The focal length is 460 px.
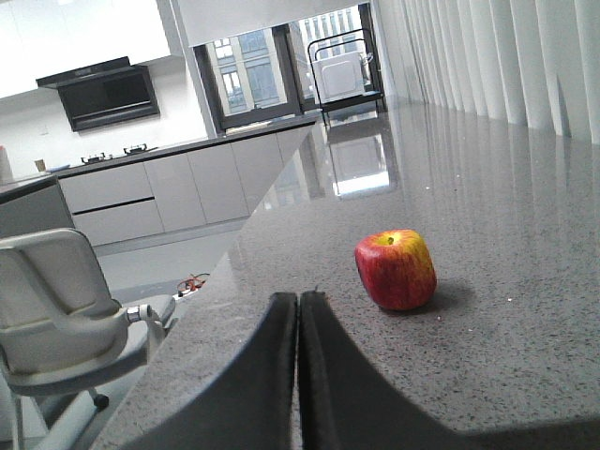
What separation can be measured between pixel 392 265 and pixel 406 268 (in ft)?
0.040

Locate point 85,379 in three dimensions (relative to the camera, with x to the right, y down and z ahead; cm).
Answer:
(-60.6, 48.4, 133.6)

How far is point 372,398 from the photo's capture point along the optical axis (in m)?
0.075

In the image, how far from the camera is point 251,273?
0.614 m

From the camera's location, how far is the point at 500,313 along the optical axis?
1.264 ft

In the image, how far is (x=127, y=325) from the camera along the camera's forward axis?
4.298ft

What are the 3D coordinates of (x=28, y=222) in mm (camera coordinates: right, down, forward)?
(-1124, 52, 1954)

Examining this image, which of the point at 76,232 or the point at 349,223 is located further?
the point at 76,232

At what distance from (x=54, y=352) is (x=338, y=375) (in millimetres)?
1443

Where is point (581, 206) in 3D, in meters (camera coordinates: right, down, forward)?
(0.350, -0.004, 0.576)

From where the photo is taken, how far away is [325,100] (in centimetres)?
280.6

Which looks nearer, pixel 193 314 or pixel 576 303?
pixel 576 303

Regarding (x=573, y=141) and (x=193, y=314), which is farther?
(x=573, y=141)

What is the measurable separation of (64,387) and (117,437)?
3.868 ft

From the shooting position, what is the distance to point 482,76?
1.477 metres

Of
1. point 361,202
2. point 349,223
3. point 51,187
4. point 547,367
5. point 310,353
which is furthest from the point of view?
point 51,187

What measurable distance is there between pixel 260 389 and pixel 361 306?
1.264ft

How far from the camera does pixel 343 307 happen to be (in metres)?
0.456

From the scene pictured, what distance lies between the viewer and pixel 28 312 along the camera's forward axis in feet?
4.055

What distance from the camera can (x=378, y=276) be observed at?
0.408 metres

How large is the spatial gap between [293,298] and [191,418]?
0.052 metres

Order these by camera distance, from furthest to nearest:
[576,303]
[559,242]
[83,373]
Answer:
1. [83,373]
2. [559,242]
3. [576,303]

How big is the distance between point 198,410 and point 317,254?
0.559 meters
